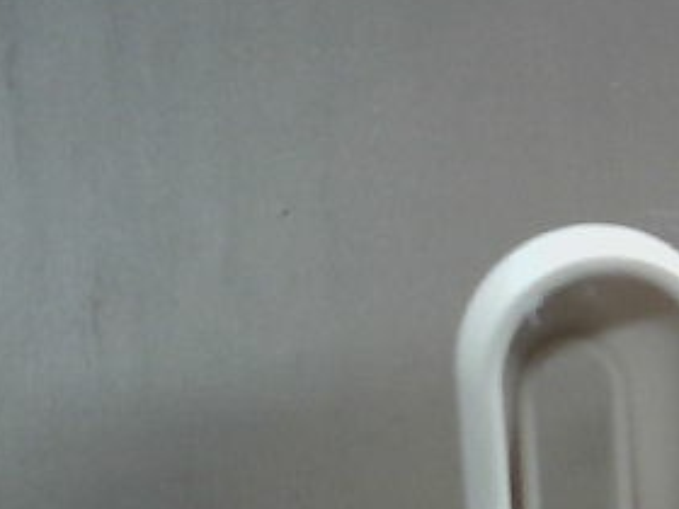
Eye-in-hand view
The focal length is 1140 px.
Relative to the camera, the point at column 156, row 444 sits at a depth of 23 cm.
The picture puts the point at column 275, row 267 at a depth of 24 cm.
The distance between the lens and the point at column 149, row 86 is 24 cm.
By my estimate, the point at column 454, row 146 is 24 cm from the camera.
